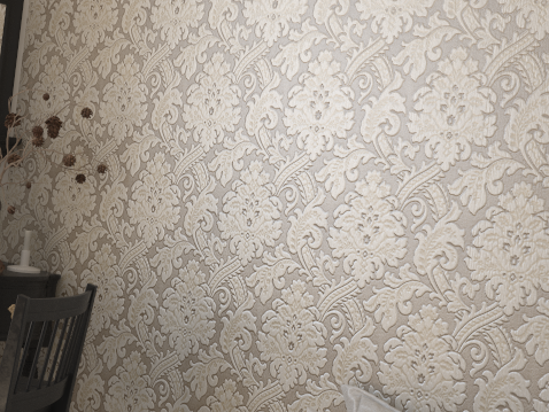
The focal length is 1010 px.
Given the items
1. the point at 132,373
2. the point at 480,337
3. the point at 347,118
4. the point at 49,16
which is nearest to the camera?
the point at 480,337

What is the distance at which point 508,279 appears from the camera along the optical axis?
86.2 inches

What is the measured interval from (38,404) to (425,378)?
0.90 meters

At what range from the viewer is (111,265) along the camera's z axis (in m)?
3.00

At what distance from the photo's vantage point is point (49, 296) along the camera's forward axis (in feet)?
10.3

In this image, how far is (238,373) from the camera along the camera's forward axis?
2649mm

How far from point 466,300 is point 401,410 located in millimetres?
298

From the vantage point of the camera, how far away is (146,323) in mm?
2886

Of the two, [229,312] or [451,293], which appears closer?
[451,293]

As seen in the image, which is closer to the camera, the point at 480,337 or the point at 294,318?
the point at 480,337

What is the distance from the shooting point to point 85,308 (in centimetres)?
256

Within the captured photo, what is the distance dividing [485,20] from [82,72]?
1391 mm

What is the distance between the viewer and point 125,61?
9.93 ft

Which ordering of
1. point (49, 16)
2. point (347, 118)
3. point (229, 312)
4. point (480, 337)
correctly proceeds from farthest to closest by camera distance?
point (49, 16), point (229, 312), point (347, 118), point (480, 337)

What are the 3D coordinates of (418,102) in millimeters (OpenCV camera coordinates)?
(326, -237, 2359)

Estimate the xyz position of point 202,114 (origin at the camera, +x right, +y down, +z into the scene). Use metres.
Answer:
(-0.20, -0.26, 2.80)

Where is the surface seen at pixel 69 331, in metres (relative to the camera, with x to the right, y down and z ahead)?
(-0.51, 0.31, 2.48)

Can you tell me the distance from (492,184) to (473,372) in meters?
0.40

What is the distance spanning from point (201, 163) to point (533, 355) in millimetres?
1056

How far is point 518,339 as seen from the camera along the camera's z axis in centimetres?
216

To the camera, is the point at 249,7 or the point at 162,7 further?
the point at 162,7

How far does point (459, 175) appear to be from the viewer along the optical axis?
7.47 feet

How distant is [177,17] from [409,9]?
30.7 inches
